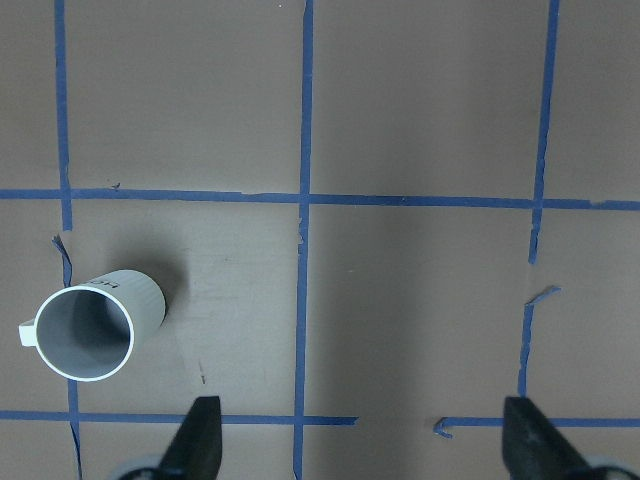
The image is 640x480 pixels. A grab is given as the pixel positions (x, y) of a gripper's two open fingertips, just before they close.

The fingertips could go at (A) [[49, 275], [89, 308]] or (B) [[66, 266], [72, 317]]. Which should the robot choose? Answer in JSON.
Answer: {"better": "A", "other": "slips"}

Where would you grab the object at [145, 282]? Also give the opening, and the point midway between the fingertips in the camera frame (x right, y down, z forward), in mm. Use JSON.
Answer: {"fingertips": [[69, 283], [128, 365]], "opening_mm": 90, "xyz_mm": [-199, 74, 414]}

